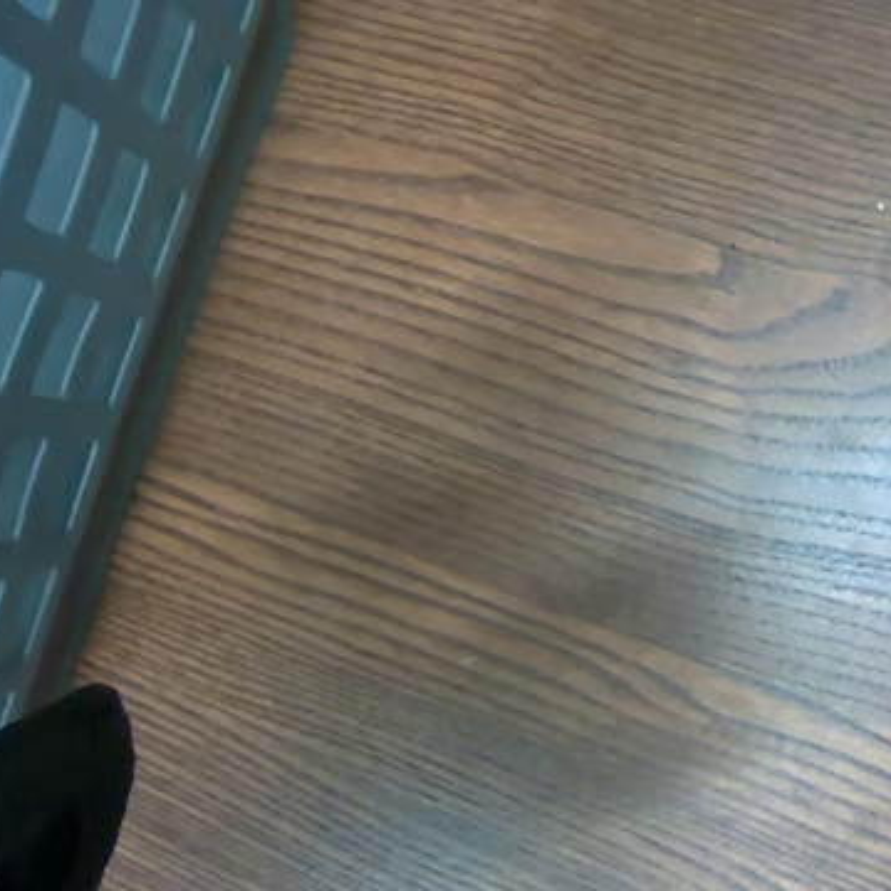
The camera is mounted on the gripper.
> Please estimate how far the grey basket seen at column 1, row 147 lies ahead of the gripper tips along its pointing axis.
Roughly 3.6 inches
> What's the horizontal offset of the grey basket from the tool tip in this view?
4.0 inches left
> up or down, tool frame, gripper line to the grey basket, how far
2.2 inches up
